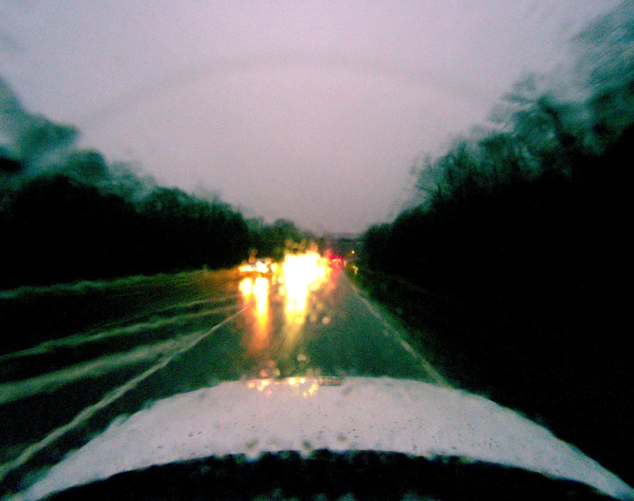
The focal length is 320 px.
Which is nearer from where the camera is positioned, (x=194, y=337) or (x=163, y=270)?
(x=194, y=337)

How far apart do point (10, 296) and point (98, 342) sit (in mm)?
14792

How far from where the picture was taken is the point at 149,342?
6022 mm

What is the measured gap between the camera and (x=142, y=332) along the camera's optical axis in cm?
713

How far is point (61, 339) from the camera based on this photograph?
623cm

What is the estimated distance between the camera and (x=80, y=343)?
6.10 m

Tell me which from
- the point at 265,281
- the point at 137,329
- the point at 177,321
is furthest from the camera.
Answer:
the point at 265,281

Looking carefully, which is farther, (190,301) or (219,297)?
(219,297)

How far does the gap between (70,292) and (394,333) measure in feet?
56.7

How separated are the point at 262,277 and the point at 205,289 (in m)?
4.93

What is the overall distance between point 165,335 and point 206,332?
86 centimetres

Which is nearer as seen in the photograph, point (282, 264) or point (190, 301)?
point (190, 301)

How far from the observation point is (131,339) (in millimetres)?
6501

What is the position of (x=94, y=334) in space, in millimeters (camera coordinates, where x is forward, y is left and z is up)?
(6546, 4578, -1702)

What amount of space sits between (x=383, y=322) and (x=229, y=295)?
717cm

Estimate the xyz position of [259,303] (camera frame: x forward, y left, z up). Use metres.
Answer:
(11.31, 2.05, -1.84)

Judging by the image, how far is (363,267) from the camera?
2602cm

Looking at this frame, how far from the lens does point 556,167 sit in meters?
9.01

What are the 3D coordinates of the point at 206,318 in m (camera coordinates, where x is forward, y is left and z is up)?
(8.69, 3.02, -1.84)

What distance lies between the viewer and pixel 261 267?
1089 inches

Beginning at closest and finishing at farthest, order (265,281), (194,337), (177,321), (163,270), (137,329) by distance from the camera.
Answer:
(194,337), (137,329), (177,321), (265,281), (163,270)

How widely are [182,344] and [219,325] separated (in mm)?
1489

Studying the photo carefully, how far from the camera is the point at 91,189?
72.5 ft
